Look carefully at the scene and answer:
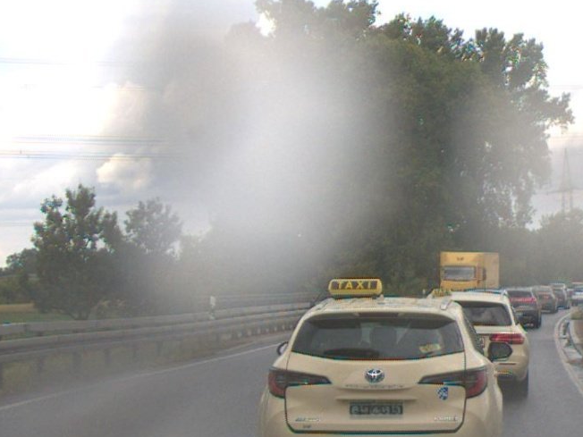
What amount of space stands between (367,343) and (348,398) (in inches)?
68.2

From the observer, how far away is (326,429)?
31.8 feet

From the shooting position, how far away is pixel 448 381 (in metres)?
9.64

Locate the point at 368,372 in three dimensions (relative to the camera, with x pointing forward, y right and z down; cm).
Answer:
(964, 51, 98)

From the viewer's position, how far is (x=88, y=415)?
696 inches

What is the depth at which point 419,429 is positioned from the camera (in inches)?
377

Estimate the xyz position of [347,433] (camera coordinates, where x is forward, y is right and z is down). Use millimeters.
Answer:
(9639, 372, 1373)

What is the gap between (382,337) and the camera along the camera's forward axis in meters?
10.5

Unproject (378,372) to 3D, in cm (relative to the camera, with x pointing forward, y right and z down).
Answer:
(963, 58, 98)

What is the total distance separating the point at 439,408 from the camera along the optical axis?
9607 mm

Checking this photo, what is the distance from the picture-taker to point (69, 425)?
16.6m

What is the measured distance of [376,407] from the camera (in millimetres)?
9661

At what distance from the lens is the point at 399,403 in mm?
9711
